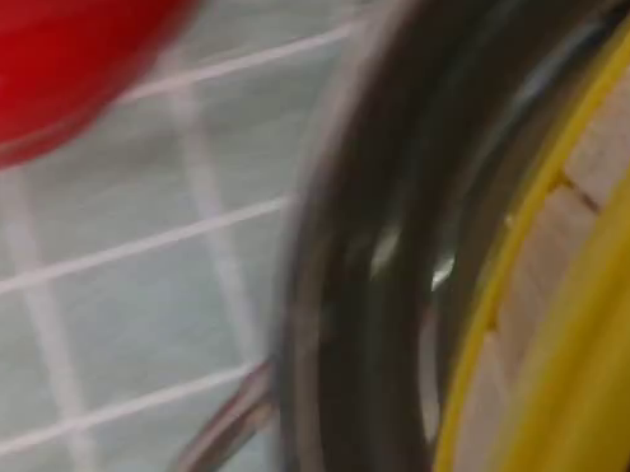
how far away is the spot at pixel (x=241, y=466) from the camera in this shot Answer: approx. 300 mm
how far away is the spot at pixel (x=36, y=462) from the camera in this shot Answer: approx. 303 mm
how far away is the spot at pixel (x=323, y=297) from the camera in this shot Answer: approx. 255 mm
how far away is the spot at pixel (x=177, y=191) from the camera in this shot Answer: approx. 312 mm
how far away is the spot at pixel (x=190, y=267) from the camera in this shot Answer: approx. 309 mm
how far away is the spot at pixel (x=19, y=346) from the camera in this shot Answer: approx. 309 mm
